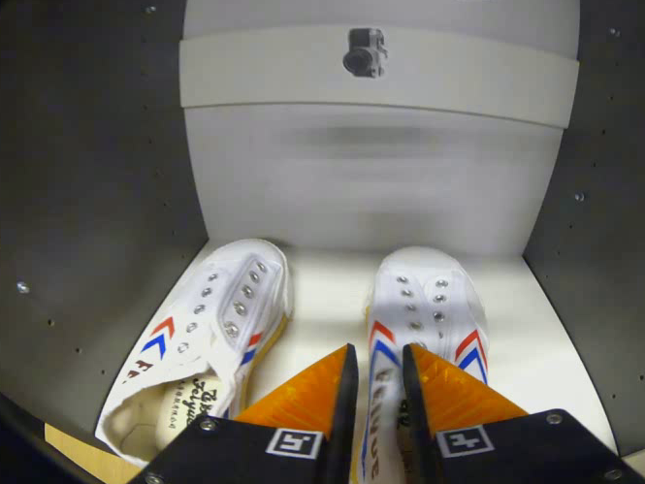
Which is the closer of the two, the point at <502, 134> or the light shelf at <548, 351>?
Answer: The light shelf at <548, 351>
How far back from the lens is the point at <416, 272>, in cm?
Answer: 22.2 cm
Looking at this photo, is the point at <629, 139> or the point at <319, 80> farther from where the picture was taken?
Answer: The point at <319, 80>
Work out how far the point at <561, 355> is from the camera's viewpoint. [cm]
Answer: 16.5 cm
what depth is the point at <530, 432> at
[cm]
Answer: 5.7 cm
